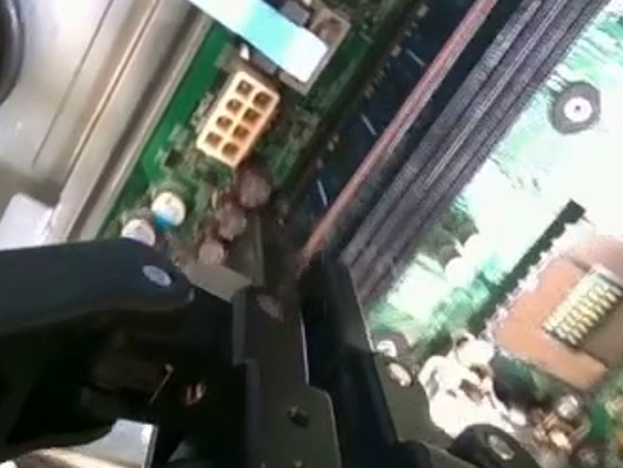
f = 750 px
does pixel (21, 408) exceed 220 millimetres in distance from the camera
no
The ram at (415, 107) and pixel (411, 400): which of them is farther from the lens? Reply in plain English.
Farther: the ram at (415, 107)
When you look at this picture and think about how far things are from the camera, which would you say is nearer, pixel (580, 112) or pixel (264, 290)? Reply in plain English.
Closer: pixel (264, 290)
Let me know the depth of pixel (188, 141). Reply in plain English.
That's 171 millimetres.
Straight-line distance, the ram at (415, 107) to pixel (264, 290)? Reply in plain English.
roughly 45 millimetres
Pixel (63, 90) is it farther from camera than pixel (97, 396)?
yes
